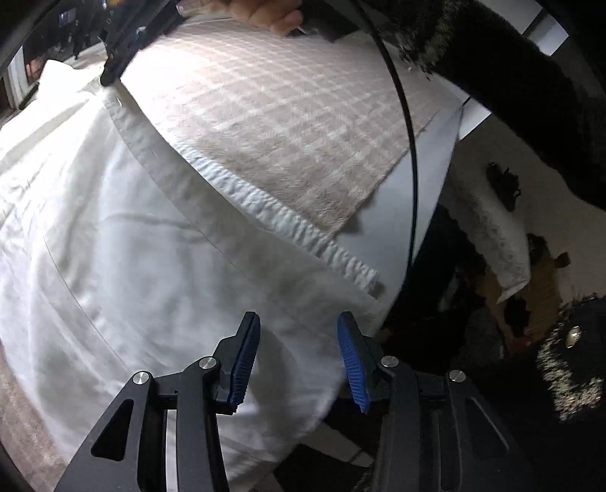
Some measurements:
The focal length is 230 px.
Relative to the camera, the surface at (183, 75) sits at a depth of 9.6 inches.
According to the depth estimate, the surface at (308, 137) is 10.0 inches from the camera.
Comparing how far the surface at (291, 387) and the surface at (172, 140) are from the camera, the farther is the surface at (172, 140).
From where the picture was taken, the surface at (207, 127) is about 8.5 inches away.
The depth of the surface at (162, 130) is 7.8 inches.
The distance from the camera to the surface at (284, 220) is 7.7 inches.
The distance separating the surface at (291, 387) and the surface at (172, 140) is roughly 10.0 inches.
